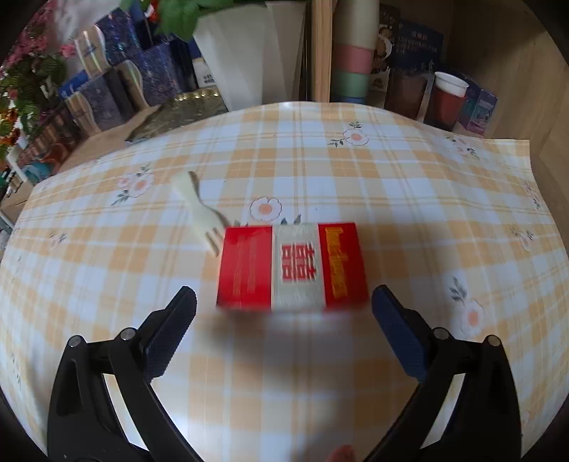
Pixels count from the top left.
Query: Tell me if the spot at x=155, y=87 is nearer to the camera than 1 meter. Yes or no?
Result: Yes
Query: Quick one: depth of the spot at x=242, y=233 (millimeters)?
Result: 141 millimeters
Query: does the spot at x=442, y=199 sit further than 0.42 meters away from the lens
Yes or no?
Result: No
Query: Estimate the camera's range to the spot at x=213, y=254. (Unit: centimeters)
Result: 16.0 centimeters
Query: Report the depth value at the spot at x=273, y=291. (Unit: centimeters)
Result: 11.9 centimeters
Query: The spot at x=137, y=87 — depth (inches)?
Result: 14.9 inches
